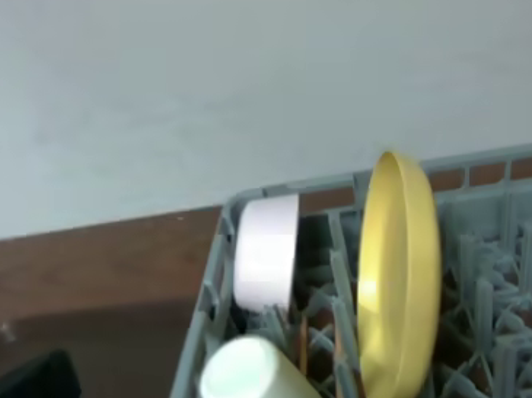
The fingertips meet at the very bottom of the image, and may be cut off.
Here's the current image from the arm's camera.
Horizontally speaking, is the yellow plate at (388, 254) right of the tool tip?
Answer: yes
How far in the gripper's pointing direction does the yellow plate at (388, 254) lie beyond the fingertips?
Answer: about 27.1 centimetres
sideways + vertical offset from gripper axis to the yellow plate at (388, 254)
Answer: 7.0 centimetres to the right and 12.0 centimetres down
